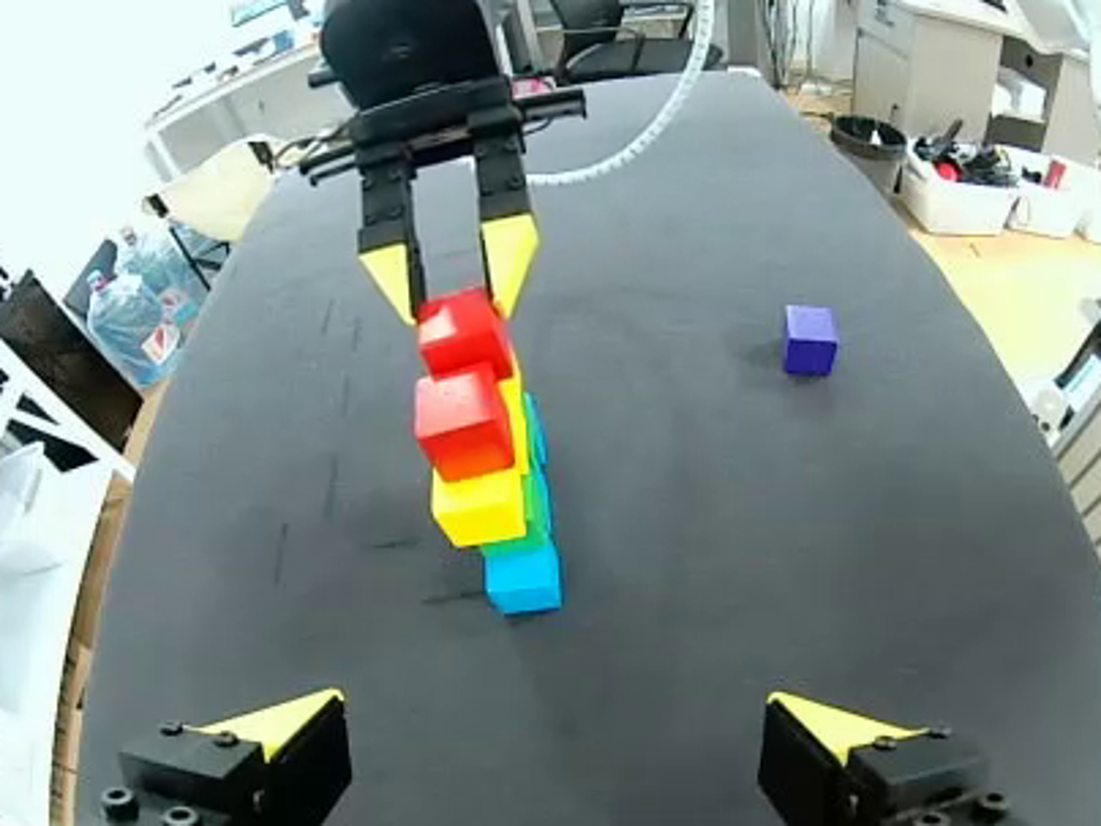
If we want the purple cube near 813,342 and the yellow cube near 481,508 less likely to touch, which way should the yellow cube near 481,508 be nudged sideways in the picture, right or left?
Left
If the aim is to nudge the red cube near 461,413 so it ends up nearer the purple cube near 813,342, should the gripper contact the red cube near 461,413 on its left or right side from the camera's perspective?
Left
